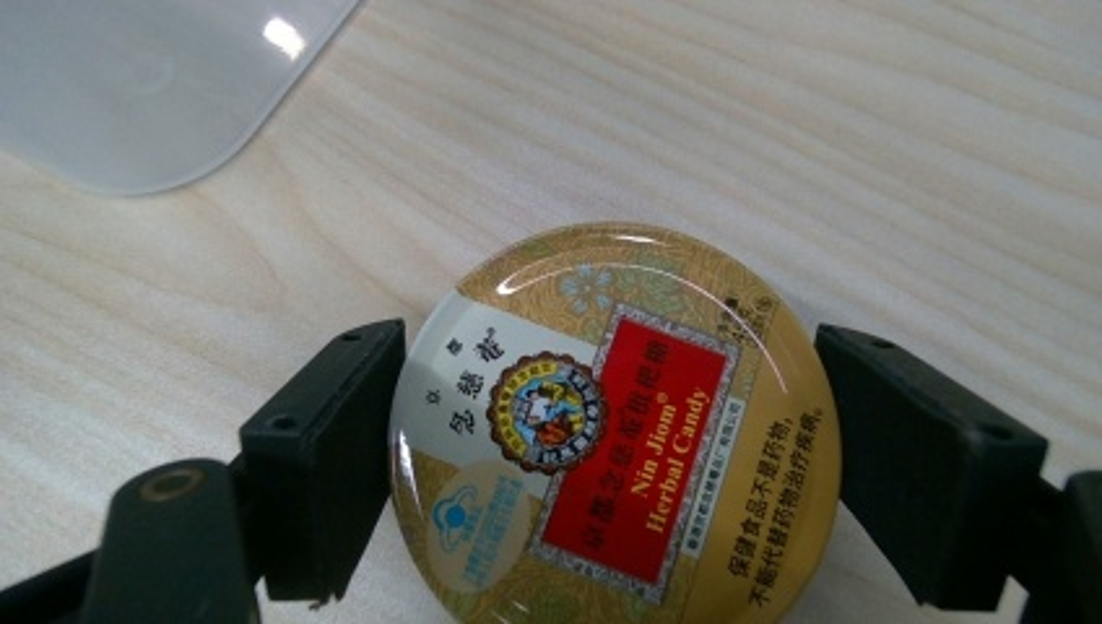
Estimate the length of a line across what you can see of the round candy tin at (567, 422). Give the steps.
Real size: about 5.8 cm
Edges: (393, 422), (835, 422)
Size in pixels = 835 - 393 = 442 px
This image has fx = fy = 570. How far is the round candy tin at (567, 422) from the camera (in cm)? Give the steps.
Depth = focal length * real size / size in pixels = 570 * 5.8 / 442 = 7.5 cm
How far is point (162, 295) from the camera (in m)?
0.112
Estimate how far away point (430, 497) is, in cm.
7.1
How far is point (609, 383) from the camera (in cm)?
7.4
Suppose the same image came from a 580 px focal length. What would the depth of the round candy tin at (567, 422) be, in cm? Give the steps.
Depth = focal length * real size / size in pixels = 580 * 5.8 / 442 = 7.6 cm
